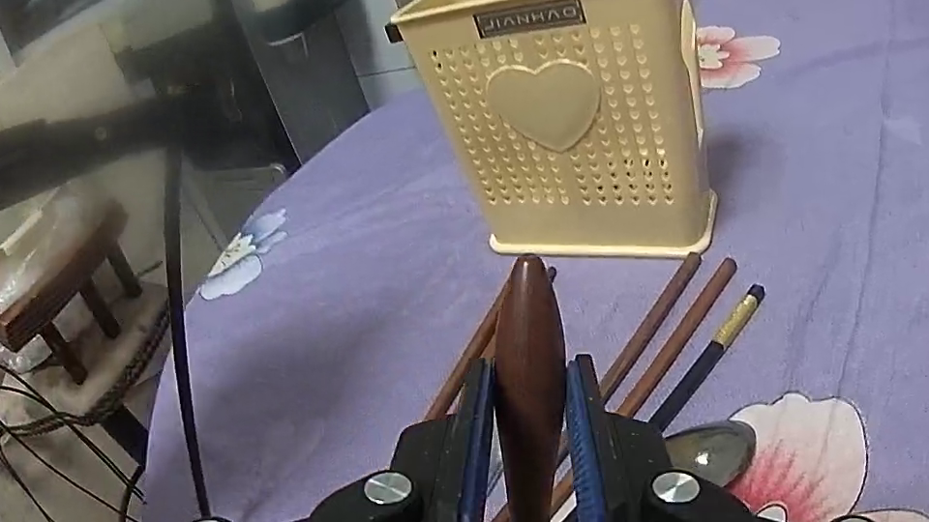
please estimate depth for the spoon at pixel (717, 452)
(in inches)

8.3 inches

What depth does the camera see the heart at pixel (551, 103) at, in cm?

27.9 centimeters

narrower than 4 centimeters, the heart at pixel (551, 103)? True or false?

False

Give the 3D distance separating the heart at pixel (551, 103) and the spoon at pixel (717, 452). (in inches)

6.8 inches

